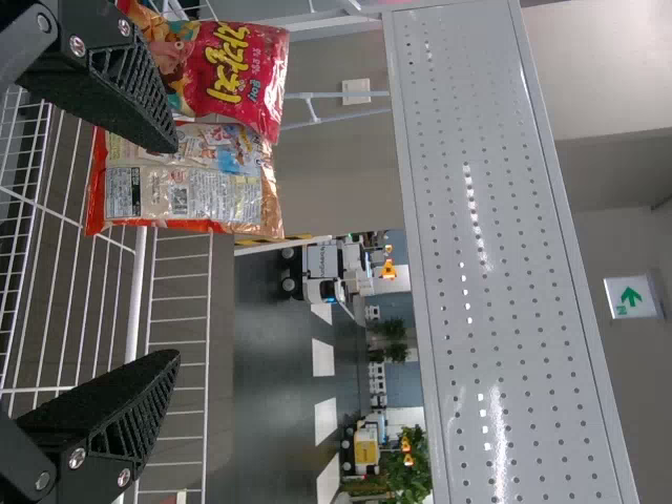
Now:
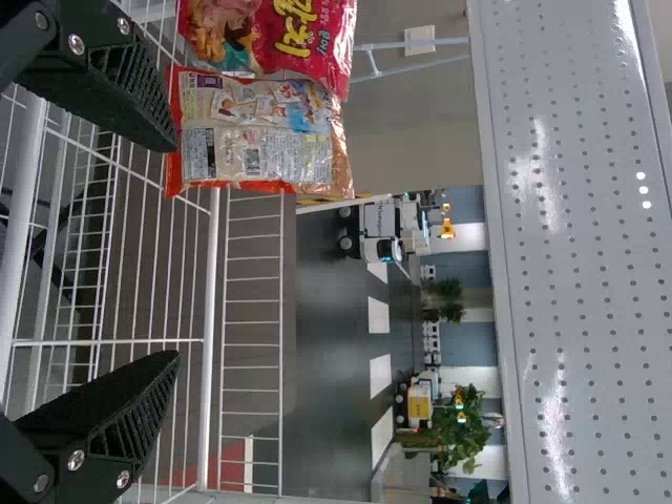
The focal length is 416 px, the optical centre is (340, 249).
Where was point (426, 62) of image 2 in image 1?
[362, 111]
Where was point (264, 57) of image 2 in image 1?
[195, 101]
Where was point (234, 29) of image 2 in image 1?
[166, 74]
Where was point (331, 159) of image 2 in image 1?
[260, 199]
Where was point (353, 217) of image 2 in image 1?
[296, 259]
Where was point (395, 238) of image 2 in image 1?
[338, 279]
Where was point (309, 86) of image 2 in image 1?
[240, 130]
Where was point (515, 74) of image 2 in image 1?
[430, 125]
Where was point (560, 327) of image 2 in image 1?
[476, 358]
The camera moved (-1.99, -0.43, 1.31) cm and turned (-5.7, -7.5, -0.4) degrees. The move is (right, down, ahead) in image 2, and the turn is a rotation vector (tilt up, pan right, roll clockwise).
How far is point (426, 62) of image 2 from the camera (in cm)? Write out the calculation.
Same point in image 1: (362, 111)
Lens distortion: small
Without the rotation = (362, 111) rotated by (5.7, 7.5, 0.4) degrees = (421, 61)
Parallax in x = 421 - 426 = -5 px, too small to triangulate
Depth by eye ~ 148.4 cm
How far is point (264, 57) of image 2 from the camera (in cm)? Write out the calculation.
Same point in image 1: (195, 101)
Lens distortion: small
Without the rotation = (195, 101) rotated by (5.7, 7.5, 0.4) degrees = (250, 58)
Parallax in x = 250 - 264 = -14 px
Pixels from centre = 250 - 340 = -90 px
Depth = (focal length * move right - pixels from centre * move ahead) / parallax = (416 * (-1.99) - (-90) * 1.31) / (-14) = (-827.84 - (-117.9)) / (-14) = -709.94 / (-14) = 50.7 cm
